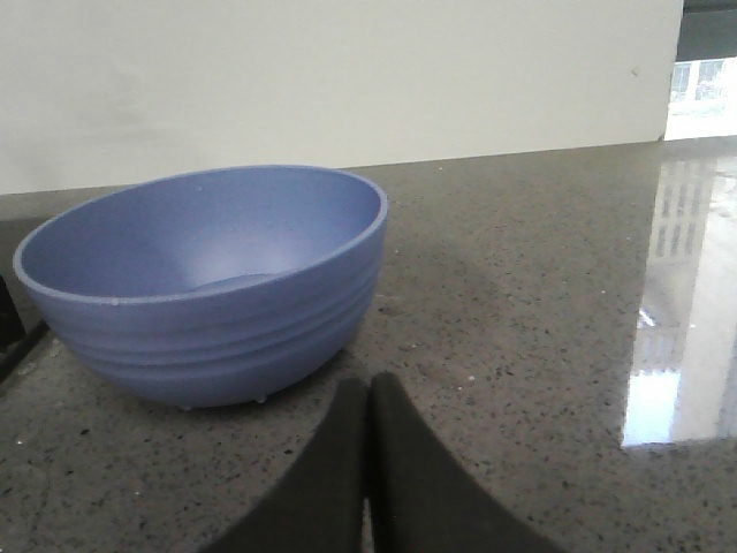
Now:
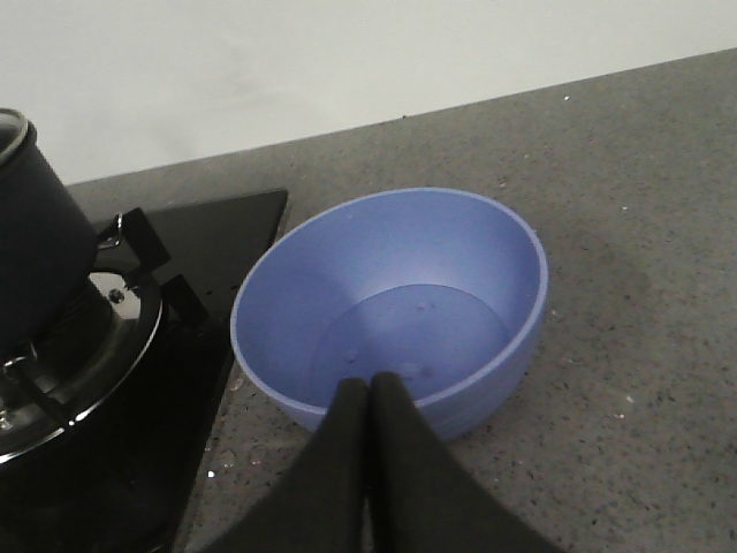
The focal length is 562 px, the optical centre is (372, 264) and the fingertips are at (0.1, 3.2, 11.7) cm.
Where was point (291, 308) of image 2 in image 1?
[110, 271]
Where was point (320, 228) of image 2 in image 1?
[162, 195]
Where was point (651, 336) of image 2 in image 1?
[495, 327]
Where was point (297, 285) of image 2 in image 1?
[123, 249]
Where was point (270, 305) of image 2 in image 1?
[84, 258]
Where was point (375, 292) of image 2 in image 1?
[218, 278]
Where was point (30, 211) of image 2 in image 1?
out of view
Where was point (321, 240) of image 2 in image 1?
[162, 210]
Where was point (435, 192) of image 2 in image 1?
[294, 170]
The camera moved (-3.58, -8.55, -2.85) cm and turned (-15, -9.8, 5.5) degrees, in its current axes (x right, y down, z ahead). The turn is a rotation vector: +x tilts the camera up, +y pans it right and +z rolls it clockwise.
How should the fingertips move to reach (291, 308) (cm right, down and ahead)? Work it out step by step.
In image 1: (110, 271)
Lens distortion: small
Corrected for the turn = (110, 271) rotated by (15, 9.8, -5.5) degrees = (210, 145)
Parallax in y = 145 - 308 = -163 px
Pixels from centre = 145 - 264 = -119 px
Depth = (focal length * move down - pixels from centre * move ahead) / parallax = (562 * (-8.55) - (-119) * (-2.85)) / (-163) = (-4805.1 - 339.15) / (-163) = -5144.25 / (-163) = 31.6 cm
Right of the camera = (x - centre x) * depth / focal length = (291 - 372) * 31.6 / 562 = -4.6 cm
Down from the camera = (y - centre y) * depth / focal length = (308 - 264) * 31.6 / 562 = 2.5 cm
From the fingertips = (right, down, depth) - fingertips = (-4.6, 2.5, 31.6) - (0.1, 3.2, 11.7) = (-4.7, -0.7, 19.9) cm
Would the fingertips close on that exact spot? no
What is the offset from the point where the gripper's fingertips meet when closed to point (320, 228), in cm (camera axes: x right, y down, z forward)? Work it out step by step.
In image 1: (162, 195)
Lens distortion: small
Corrected for the turn = (162, 195) rotated by (15, 9.8, -5.5) degrees = (244, 61)
Parallax in y = 61 - 228 = -167 px
Pixels from centre = 61 - 264 = -203 px
Depth = (focal length * move down - pixels from centre * move ahead) / parallax = (562 * (-8.55) - (-203) * (-2.85)) / (-167) = (-4805.1 - 578.55) / (-167) = -5383.65 / (-167) = 32.2 cm
Right of the camera = (x - centre x) * depth / focal length = (320 - 372) * 32.2 / 562 = -3.0 cm
Down from the camera = (y - centre y) * depth / focal length = (228 - 264) * 32.2 / 562 = -2.1 cm
From the fingertips = (right, down, depth) - fingertips = (-3.0, -2.1, 32.2) - (0.1, 3.2, 11.7) = (-3.1, -5.3, 20.5) cm
Would the fingertips close on that exact spot? no
